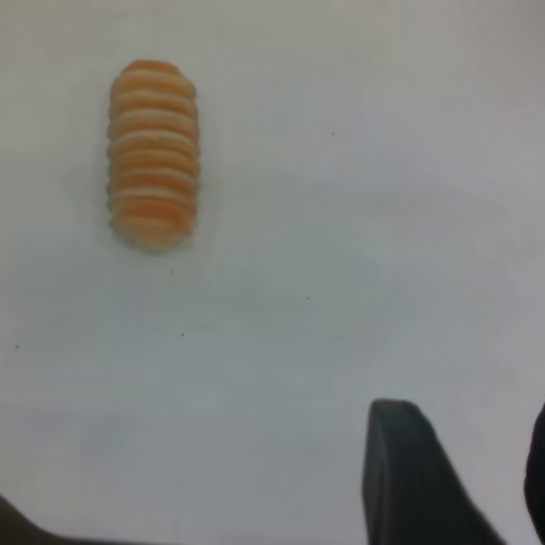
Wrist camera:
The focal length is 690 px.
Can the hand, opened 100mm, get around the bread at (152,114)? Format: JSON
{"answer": true}

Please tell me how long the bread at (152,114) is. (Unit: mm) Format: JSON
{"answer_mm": 139}

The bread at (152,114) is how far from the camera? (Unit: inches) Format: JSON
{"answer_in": 18.6}

